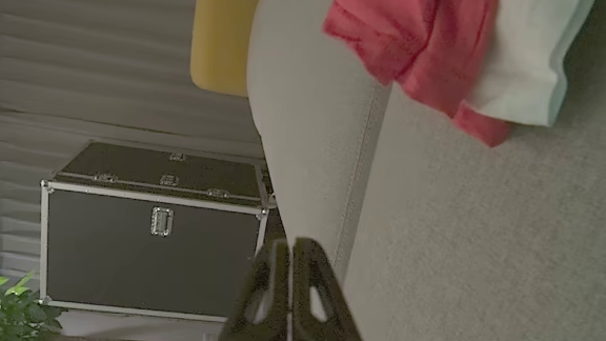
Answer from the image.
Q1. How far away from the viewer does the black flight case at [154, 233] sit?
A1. That's 272.4 centimetres.

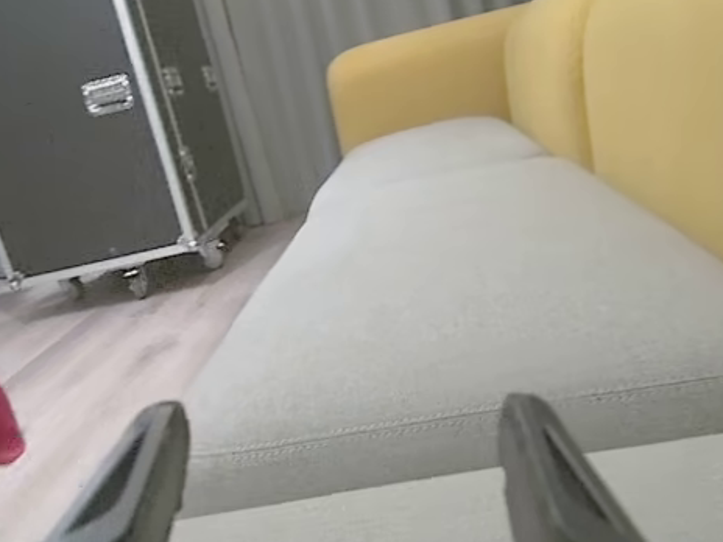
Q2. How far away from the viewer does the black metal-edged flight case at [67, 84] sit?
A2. That's 254.6 centimetres.

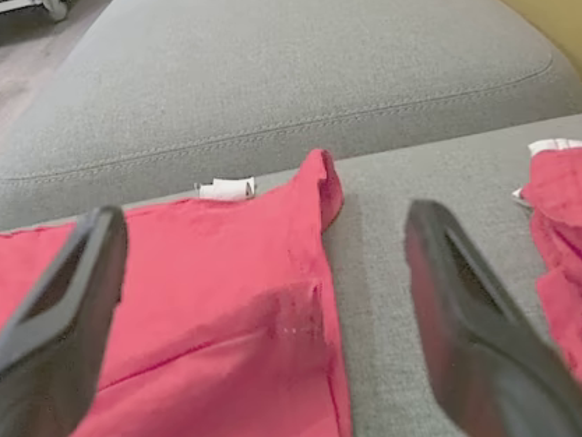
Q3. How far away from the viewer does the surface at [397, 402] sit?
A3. That's 23.4 centimetres.

